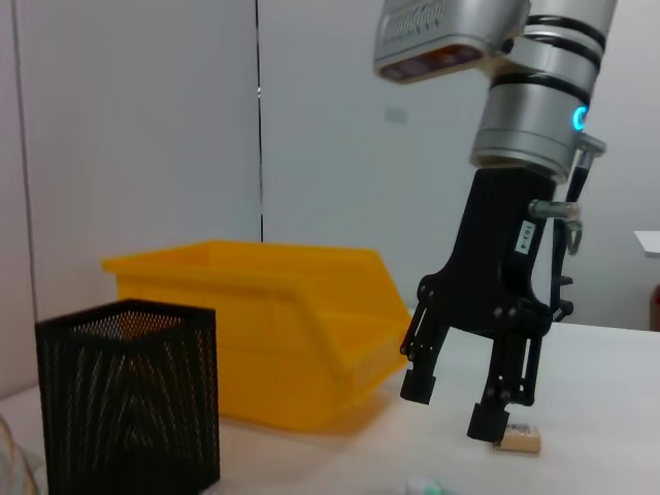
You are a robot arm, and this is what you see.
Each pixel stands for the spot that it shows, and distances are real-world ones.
point-to-point distance the spot at [194, 95]–the spot at [558, 426] ... 544 millimetres
less depth (the spot at [203, 41] vs the spot at [244, 279]) ... the spot at [244, 279]
further back: the spot at [558, 426] or the spot at [170, 338] ... the spot at [558, 426]
the spot at [657, 121] → the spot at [203, 41] length ... 2200 millimetres
the spot at [657, 121] z distance from camera ... 2433 millimetres
